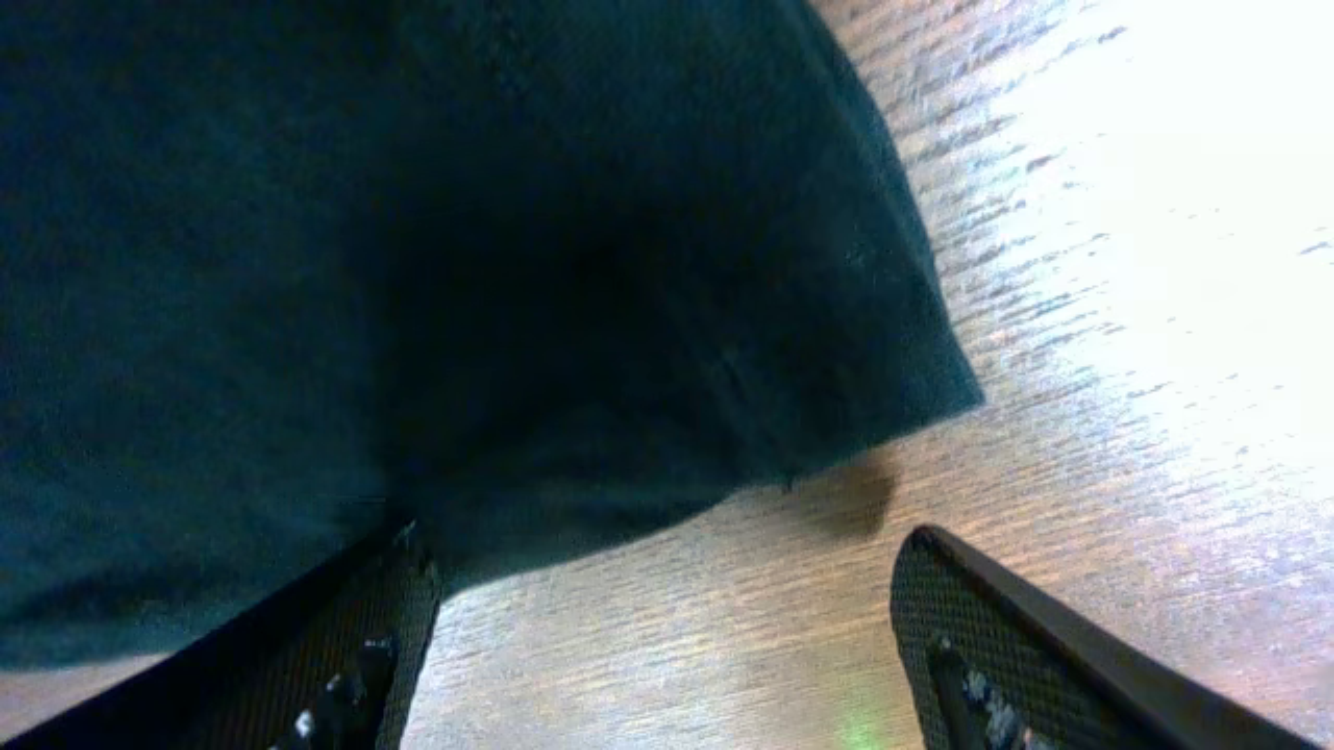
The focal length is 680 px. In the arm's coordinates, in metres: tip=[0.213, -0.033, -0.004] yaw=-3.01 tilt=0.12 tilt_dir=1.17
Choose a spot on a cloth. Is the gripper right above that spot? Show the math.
Cloth: pixel (465, 261)
Going straight down, the gripper lands at: (665, 553)
Offset right in the picture ≈ -0.023 m
Offset up in the picture ≈ 0.050 m
Picture right, in the arm's axes = (cos(yaw), sin(yaw)) = (cos(-3.01), sin(-3.01)) = (-0.991, -0.131)
Picture up, in the arm's axes = (-sin(yaw), cos(yaw)) = (0.131, -0.991)
Move = offset right · picture right + offset up · picture up = -0.023 · (-0.991, -0.131) + 0.050 · (0.131, -0.991) = (0.029, -0.047) m
Target = tip + move = (0.213, -0.033) + (0.029, -0.047) = (0.242, -0.080) m
Length of the move = √(0.029² + (-0.047)²) = 0.055 m
Lined up (within 0.02 m)? 0.055 ≥ 0.02, so no
